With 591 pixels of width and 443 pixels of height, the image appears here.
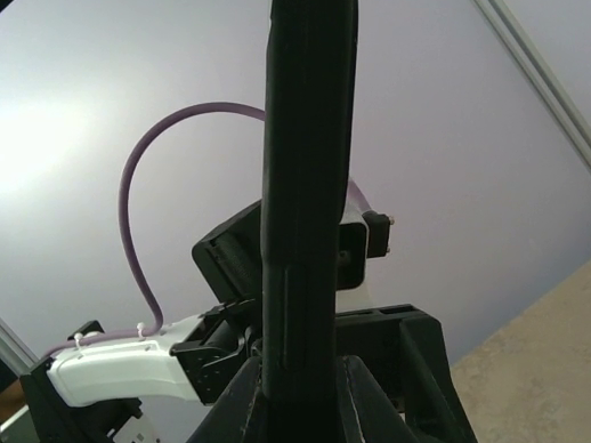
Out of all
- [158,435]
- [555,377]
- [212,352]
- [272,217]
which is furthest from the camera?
[555,377]

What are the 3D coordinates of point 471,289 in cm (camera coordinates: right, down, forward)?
(32.2, 12.4, 80.9)

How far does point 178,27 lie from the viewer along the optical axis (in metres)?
0.75

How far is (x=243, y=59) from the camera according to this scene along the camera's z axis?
2.473ft

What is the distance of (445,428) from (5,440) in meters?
0.95

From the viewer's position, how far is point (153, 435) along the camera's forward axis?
50.9 cm

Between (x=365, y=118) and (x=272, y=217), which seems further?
(x=365, y=118)

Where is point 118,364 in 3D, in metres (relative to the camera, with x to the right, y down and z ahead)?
(-0.162, 0.130, 0.406)

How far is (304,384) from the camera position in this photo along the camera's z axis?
0.07m

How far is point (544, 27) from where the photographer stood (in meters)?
0.70

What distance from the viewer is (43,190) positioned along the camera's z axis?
2.567ft

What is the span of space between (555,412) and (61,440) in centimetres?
57.6

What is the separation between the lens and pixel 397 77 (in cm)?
76.2

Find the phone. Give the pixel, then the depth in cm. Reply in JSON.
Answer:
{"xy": [307, 182], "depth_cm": 6.5}

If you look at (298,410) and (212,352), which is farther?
(212,352)

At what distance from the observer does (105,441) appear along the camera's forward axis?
46.7 cm

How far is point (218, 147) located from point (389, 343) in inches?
23.55

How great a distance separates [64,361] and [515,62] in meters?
0.80
